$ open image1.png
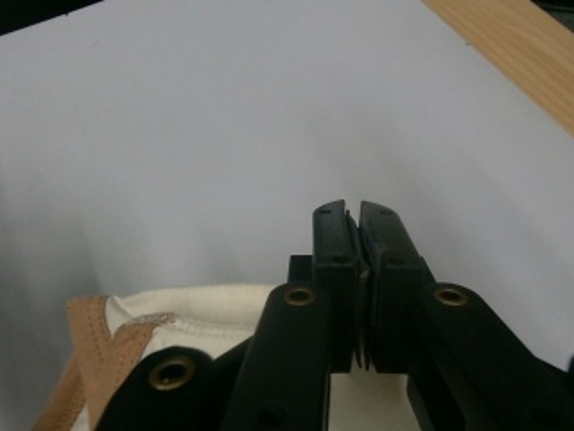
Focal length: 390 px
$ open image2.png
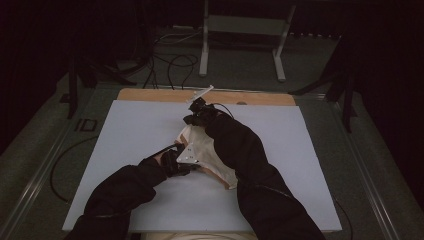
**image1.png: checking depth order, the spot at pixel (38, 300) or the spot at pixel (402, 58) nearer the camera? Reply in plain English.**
Of the spot at pixel (38, 300) and the spot at pixel (402, 58), the one in front from the camera's view is the spot at pixel (38, 300).

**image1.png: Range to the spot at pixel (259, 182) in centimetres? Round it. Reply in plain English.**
The spot at pixel (259, 182) is at a depth of 23 centimeters.

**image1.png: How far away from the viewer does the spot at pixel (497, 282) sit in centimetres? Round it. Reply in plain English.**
From where the picture was taken, the spot at pixel (497, 282) is about 19 centimeters away.

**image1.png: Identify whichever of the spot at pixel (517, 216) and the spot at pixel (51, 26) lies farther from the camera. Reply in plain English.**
From the camera's viewpoint, the farther of the spot at pixel (517, 216) and the spot at pixel (51, 26) is the spot at pixel (51, 26).

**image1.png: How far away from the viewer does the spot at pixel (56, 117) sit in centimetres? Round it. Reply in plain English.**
Judging by eye, the spot at pixel (56, 117) is 27 centimeters from the camera.

